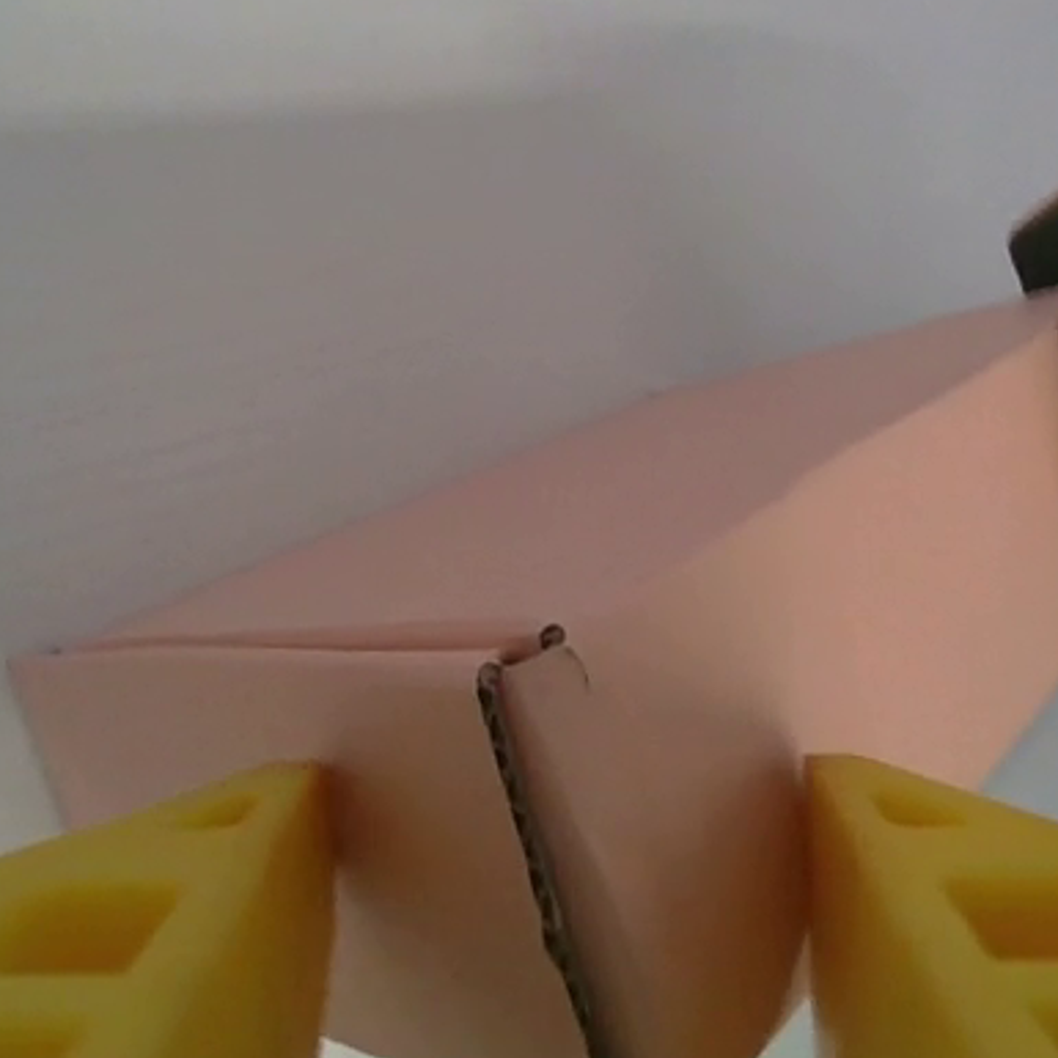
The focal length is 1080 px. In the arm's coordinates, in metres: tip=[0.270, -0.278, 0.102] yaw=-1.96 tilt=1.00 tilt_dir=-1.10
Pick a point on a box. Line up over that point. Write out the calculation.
Box: at (748, 556)
Going straight down, the gripper lands at: (541, 817)
Error right in the picture ≈ 0.010 m
Error up in the picture ≈ 0.023 m
Picture right, in the arm's axes = (cos(yaw), sin(yaw)) = (cos(-1.96), sin(-1.96)) = (-0.379, -0.925)
Picture up, in the arm's axes = (-sin(yaw), cos(yaw)) = (0.925, -0.379)
Move = error right * picture right + error up * picture up = 0.010 * (-0.379, -0.925) + 0.023 * (0.925, -0.379) = (0.017, -0.018) m
Target = tip + move = (0.270, -0.278) + (0.017, -0.018) = (0.287, -0.296) m
Length of the move = sqrt(0.017^2 + (-0.018)^2) = 0.025 m
Already lined up (within 0.02 m)? 0.025 >= 0.02, so no
